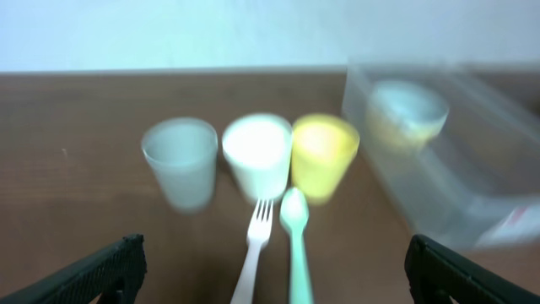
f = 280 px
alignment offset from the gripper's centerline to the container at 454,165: right 290 mm, down 136 mm
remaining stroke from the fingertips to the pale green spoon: 191 mm
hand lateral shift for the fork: left 14 mm
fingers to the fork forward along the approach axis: 172 mm
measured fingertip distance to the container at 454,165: 445 mm
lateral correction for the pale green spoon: right
